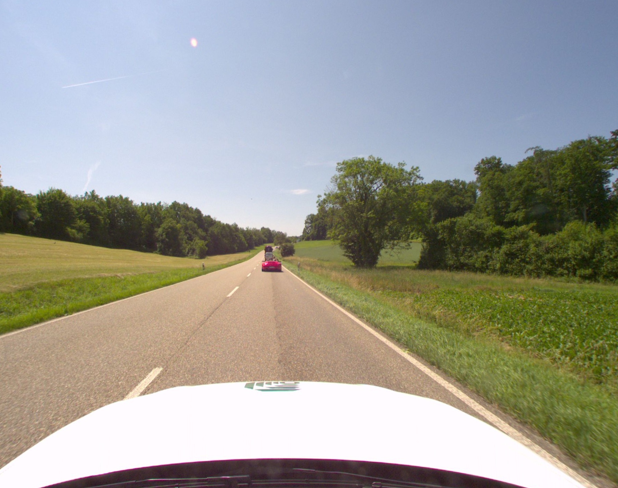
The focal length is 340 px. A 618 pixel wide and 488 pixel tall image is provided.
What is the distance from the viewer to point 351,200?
5719 centimetres

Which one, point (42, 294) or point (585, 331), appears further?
point (585, 331)

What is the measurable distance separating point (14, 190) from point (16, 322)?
92.0 m

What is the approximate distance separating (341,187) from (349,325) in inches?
2058

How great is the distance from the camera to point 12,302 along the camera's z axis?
29.2 feet

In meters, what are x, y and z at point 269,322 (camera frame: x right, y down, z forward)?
(-0.92, 1.74, 7.50)

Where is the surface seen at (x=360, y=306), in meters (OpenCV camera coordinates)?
(1.34, 1.69, 9.44)

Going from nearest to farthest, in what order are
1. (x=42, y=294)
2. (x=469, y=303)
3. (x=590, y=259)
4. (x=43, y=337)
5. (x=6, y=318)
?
1. (x=43, y=337)
2. (x=6, y=318)
3. (x=42, y=294)
4. (x=469, y=303)
5. (x=590, y=259)

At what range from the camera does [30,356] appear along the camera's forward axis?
181 inches

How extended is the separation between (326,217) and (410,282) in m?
28.5

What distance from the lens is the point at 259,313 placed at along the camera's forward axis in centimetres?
877

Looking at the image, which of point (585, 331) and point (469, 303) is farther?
point (469, 303)

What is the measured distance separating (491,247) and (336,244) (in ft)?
82.5

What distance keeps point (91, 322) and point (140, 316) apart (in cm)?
118

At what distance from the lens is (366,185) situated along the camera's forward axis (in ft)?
195

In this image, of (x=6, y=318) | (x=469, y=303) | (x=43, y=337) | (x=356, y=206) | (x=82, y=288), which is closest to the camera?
(x=43, y=337)

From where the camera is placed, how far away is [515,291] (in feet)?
106

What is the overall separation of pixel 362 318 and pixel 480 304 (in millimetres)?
14253

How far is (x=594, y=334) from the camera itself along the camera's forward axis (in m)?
13.4

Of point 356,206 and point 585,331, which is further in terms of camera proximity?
point 356,206

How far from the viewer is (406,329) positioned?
6539 mm

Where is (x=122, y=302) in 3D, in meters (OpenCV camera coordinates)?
(-6.26, 1.91, 10.55)

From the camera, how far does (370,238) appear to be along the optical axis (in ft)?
202
